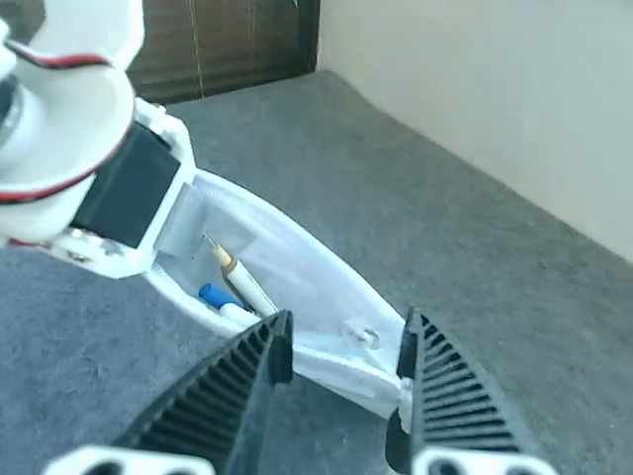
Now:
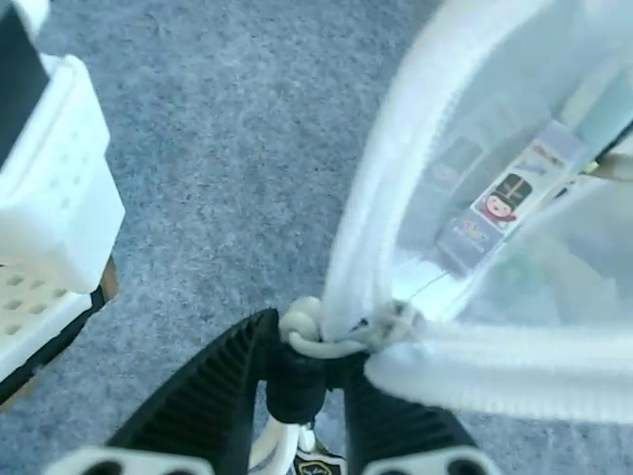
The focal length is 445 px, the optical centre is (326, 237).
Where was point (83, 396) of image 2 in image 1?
out of view
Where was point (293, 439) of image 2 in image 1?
out of view
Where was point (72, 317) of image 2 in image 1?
out of view
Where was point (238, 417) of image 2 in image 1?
on the gripper
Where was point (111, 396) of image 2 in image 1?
out of view
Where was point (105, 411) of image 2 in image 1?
out of view
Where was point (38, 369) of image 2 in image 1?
out of view
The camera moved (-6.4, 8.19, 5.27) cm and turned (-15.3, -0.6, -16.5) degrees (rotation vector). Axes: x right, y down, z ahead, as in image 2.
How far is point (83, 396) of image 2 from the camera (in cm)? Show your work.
Match in image 1: out of view, so can't triangulate
Depth: about 17.8 cm
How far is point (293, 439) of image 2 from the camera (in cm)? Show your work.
Match in image 1: out of view, so can't triangulate
Depth: about 12.9 cm
